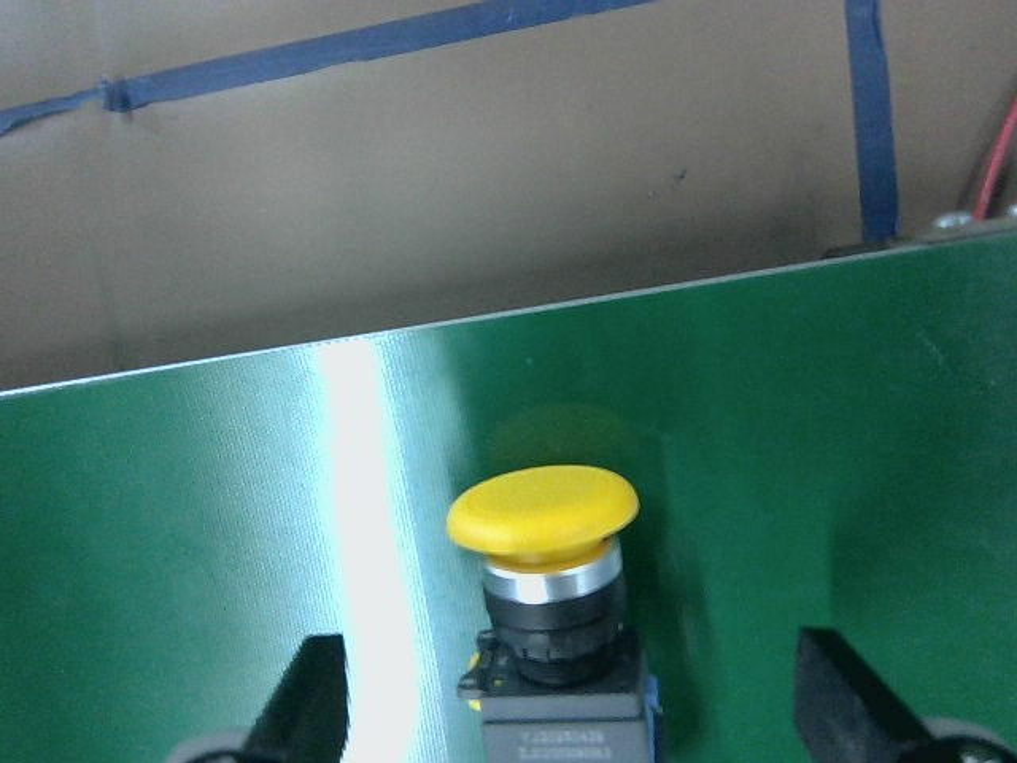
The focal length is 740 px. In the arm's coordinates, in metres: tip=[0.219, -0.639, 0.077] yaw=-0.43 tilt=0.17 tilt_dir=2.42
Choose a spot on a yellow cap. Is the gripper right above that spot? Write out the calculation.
Yellow cap: at (545, 517)
Going straight down, the gripper lands at: (566, 647)
Offset right in the picture ≈ -0.003 m
Offset up in the picture ≈ 0.032 m
Picture right, in the arm's axes = (cos(yaw), sin(yaw)) = (cos(-0.43), sin(-0.43)) = (0.909, -0.417)
Picture up, in the arm's axes = (-sin(yaw), cos(yaw)) = (0.417, 0.909)
Move = offset right · picture right + offset up · picture up = -0.003 · (0.909, -0.417) + 0.032 · (0.417, 0.909) = (0.011, 0.030) m
Target = tip + move = (0.219, -0.639) + (0.011, 0.030) = (0.230, -0.609) m
Length of the move = √(0.011² + 0.030²) = 0.032 m
Lined up (within 0.02 m)? 0.032 ≥ 0.02, so no
